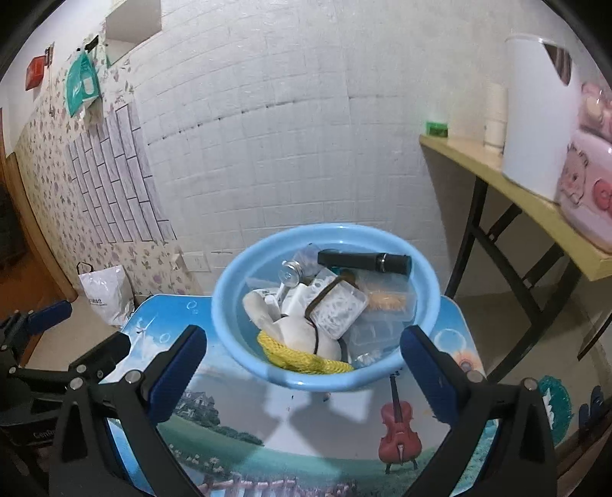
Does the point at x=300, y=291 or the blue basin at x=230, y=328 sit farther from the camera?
the point at x=300, y=291
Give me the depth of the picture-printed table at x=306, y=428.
About 20.0 cm.
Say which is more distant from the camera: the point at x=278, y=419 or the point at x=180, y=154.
The point at x=180, y=154 is the farther one.
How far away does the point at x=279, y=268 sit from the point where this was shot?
About 34.8 cm.
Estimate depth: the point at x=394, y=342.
20.3 cm or so.
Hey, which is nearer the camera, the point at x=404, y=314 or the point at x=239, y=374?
That's the point at x=404, y=314.
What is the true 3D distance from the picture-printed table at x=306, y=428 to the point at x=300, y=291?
About 15.9 cm.
